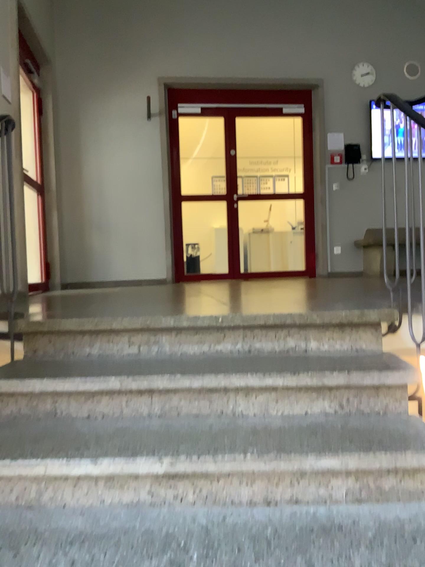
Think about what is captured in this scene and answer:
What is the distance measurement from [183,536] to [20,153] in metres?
1.88

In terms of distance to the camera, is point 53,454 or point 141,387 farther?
point 141,387

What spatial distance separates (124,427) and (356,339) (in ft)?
3.28

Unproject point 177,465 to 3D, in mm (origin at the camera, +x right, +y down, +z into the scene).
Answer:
(-104, 567, 1434)

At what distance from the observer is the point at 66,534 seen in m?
1.27

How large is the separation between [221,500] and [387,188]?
1.38 meters

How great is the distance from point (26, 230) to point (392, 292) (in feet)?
5.66

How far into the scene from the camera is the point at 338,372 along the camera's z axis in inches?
69.4

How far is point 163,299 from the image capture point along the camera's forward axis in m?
2.73

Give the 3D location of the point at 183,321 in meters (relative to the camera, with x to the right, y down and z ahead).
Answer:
(-0.12, 0.18, 2.00)

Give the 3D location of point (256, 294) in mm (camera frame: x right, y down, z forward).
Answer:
(239, 91, 2512)

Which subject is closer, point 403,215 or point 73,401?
point 73,401

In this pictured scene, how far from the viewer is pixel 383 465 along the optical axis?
1.39m

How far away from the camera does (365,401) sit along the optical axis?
1.70 metres

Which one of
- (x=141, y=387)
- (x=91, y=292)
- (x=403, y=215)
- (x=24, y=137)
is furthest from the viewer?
(x=24, y=137)

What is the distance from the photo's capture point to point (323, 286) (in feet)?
8.32

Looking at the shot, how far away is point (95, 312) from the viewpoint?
223 centimetres

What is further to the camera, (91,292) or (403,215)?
(91,292)

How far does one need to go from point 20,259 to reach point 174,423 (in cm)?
115

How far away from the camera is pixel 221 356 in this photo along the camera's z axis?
1948 millimetres

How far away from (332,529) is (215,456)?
0.38m

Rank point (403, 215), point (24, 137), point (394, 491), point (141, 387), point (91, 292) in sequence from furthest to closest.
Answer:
point (24, 137)
point (91, 292)
point (403, 215)
point (141, 387)
point (394, 491)

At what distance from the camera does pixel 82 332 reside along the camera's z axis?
2.08m
